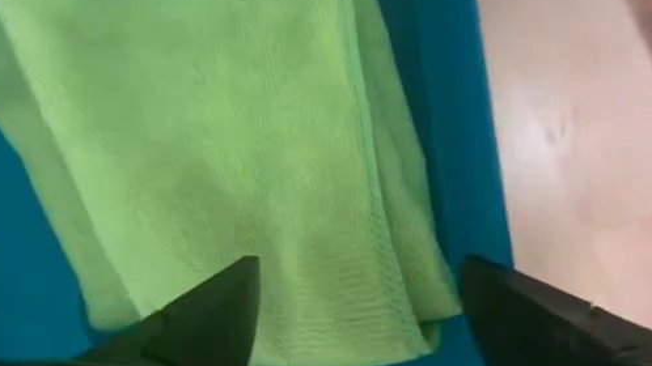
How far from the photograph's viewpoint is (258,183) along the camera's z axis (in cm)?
14.8

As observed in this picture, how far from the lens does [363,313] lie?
0.461 feet

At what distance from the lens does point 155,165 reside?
0.156 meters

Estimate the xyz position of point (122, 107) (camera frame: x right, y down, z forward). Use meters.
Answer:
(-0.076, -0.028, 0.157)

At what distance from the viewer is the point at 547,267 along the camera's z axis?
15.8cm

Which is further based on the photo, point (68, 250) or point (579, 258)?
point (68, 250)

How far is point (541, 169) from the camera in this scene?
0.526 ft

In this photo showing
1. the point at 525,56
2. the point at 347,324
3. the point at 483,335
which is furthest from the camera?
the point at 525,56

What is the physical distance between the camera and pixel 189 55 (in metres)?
0.152

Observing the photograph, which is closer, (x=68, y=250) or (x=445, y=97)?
(x=445, y=97)

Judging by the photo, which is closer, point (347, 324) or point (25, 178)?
point (347, 324)

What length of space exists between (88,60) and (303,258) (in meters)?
0.109

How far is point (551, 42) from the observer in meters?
0.162

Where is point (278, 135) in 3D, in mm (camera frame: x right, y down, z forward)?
(-17, -16, 146)

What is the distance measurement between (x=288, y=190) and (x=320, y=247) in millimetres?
22

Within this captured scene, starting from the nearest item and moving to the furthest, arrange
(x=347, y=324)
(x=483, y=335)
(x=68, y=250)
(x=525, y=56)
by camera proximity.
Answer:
1. (x=483, y=335)
2. (x=347, y=324)
3. (x=525, y=56)
4. (x=68, y=250)

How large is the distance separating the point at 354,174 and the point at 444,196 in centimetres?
3.9

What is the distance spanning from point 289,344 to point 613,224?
0.412 feet

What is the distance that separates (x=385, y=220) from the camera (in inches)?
5.49

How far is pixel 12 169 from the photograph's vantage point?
7.83 inches

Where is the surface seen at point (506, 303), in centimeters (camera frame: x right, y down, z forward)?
(3.6, 2.4, 8.4)

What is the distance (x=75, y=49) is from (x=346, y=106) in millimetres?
104

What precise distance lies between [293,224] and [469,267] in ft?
0.209
